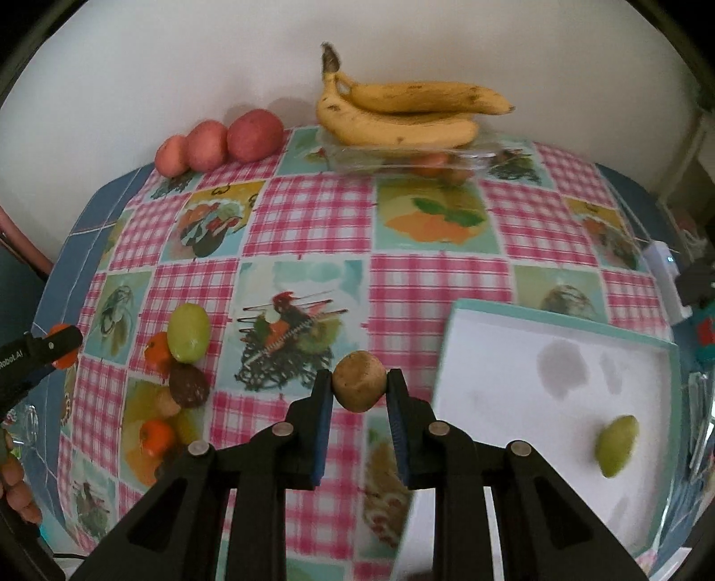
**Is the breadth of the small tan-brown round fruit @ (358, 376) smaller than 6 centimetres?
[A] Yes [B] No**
[A] Yes

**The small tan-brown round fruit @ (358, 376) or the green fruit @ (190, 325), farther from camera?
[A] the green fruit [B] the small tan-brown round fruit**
[A] the green fruit

